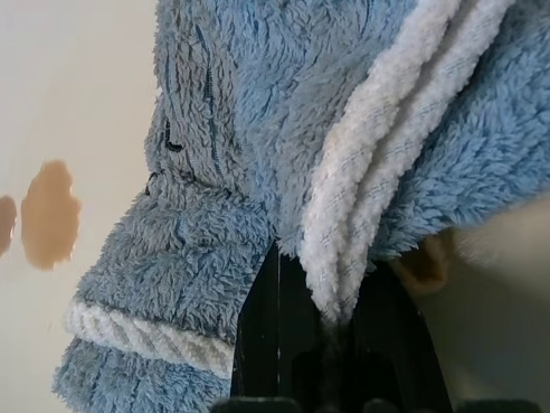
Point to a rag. (303, 131)
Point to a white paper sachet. White paper sachet not found
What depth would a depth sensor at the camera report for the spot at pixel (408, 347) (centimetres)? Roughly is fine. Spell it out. Eight centimetres
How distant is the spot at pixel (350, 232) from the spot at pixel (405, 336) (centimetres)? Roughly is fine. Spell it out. Two centimetres
